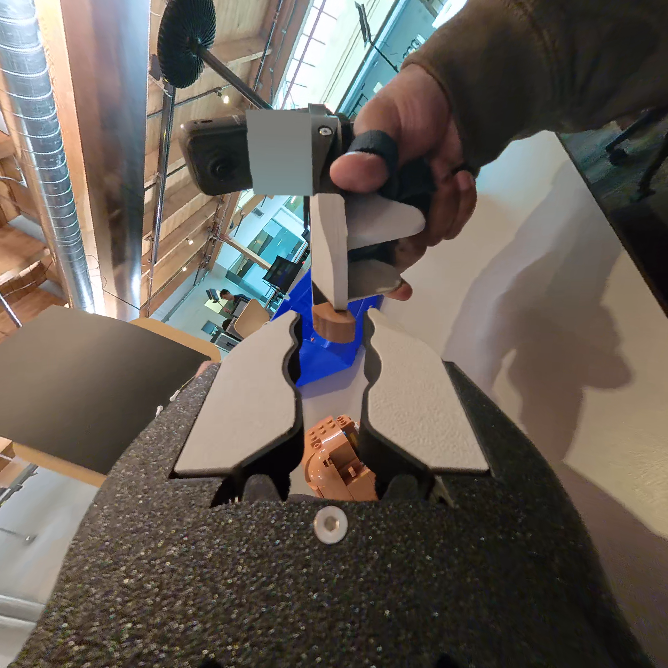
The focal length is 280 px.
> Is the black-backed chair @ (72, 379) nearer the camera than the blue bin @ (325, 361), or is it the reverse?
blue bin
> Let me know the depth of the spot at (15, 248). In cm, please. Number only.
284.6
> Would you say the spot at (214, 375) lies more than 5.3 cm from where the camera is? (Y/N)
Y.
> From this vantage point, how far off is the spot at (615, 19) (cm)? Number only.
14.5
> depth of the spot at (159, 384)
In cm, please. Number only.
61.0
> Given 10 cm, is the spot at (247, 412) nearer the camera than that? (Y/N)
Y.
